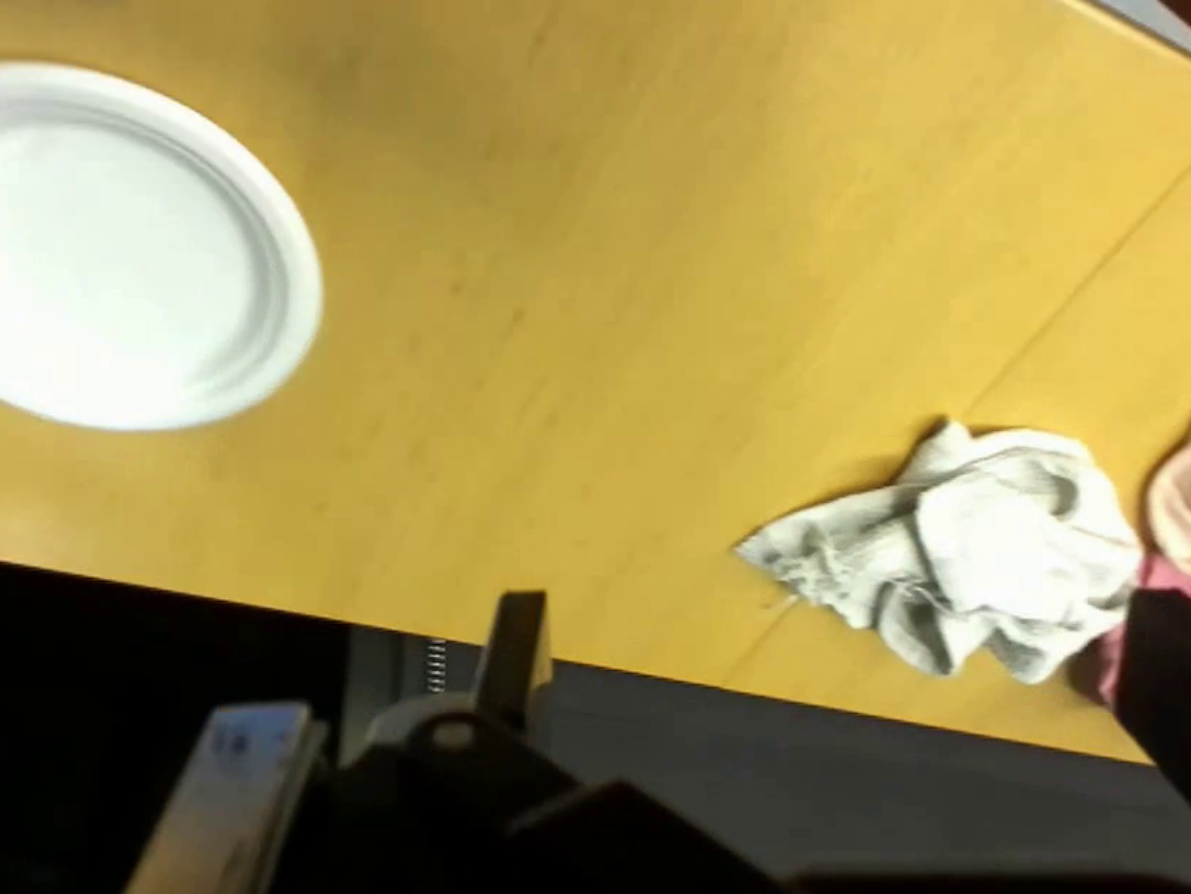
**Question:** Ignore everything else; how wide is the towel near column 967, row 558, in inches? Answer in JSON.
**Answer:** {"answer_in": 6.7}

